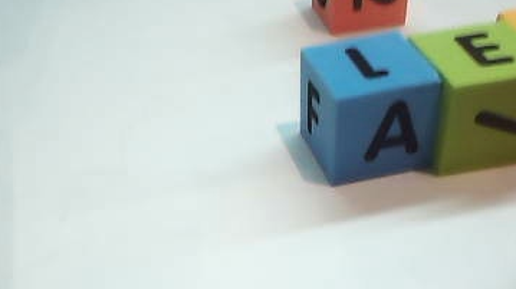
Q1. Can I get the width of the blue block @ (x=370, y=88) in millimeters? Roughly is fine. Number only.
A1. 69

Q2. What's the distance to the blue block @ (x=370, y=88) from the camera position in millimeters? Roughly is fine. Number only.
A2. 290

